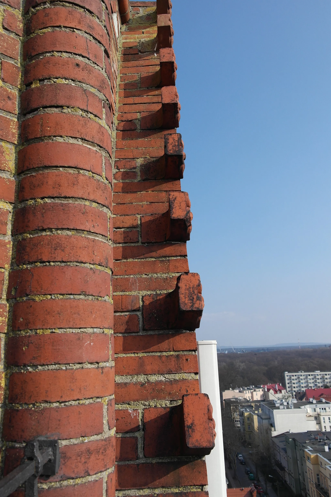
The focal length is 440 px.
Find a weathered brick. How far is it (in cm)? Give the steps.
Position in the image: (61, 385)
Edges: (9, 389), (113, 381)
Size in the image = sqrt((113 - 9)**2 + (389 - 381)**2) = 104 px
True size ~ 26.1 cm
Depth = focal length * true size / size in the image = 440 * 26.1 / 104 = 110.4 cm
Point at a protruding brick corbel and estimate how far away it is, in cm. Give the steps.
Position in the image: (180, 428)
Edges: (144, 441), (212, 417)
Size in the image = sqrt((212 - 144)**2 + (441 - 417)**2) = 72 px
True size ~ 18.8 cm
Depth = focal length * true size / size in the image = 440 * 18.8 / 72 = 114.9 cm
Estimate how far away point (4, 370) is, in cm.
110.0
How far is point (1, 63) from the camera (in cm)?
113.9
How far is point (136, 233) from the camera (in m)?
1.194
